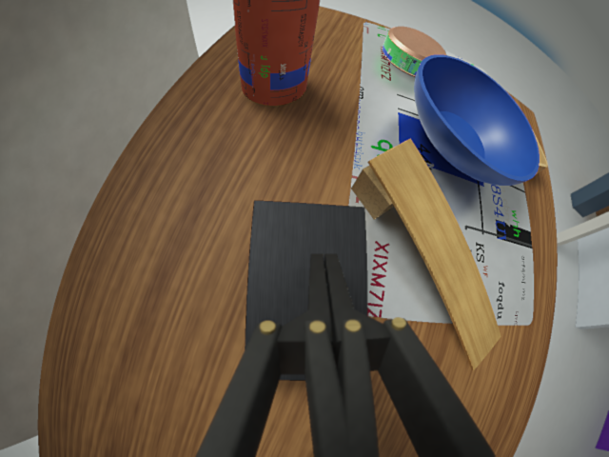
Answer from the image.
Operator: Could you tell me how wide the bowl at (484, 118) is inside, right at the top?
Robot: 14.6 cm
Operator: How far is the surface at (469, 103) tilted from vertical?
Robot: 44 degrees
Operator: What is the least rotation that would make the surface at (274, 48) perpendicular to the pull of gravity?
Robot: 90 degrees
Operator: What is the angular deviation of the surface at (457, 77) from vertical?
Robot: 25 degrees
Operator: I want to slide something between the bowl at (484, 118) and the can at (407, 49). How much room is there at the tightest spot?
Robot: 2.6 cm
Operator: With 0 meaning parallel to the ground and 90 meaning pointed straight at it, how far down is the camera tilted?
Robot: 72 degrees
